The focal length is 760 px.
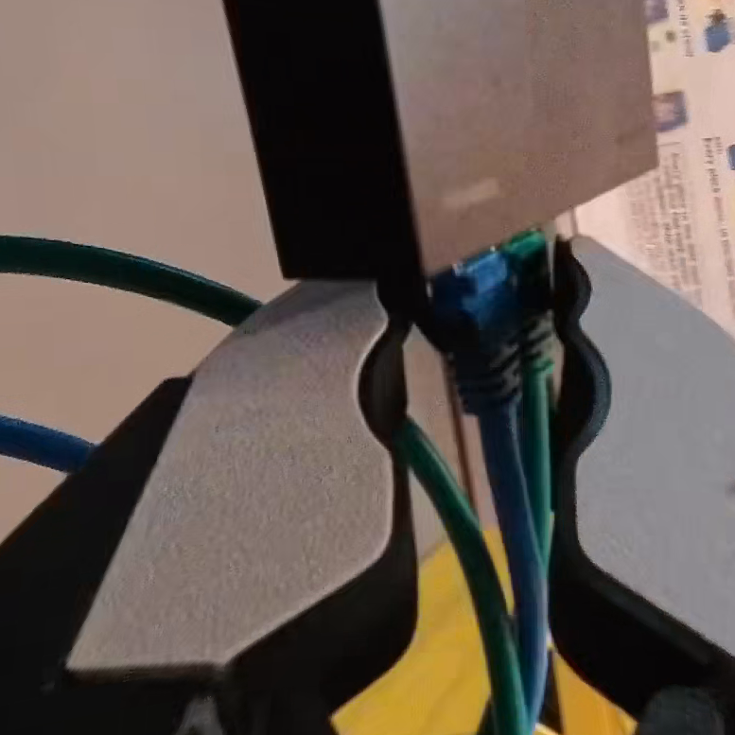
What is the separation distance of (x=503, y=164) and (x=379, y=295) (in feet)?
0.084

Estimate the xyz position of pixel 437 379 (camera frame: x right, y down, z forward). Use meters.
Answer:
(0.051, 0.005, 0.502)

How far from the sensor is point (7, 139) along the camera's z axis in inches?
8.45

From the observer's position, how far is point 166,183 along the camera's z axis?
0.274 meters

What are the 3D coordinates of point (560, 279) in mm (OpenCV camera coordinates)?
(32, -15, 118)

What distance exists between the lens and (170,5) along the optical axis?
285 millimetres

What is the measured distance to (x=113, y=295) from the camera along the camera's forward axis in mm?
245

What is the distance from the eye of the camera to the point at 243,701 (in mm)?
69

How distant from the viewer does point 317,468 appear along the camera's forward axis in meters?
0.085

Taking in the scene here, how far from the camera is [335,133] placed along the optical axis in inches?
3.57

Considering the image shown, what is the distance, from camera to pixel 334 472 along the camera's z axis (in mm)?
84

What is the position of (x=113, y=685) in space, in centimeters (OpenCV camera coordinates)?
(-1.9, 2.5, 6.9)

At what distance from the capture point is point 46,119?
22.8 centimetres

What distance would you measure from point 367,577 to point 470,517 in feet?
0.203
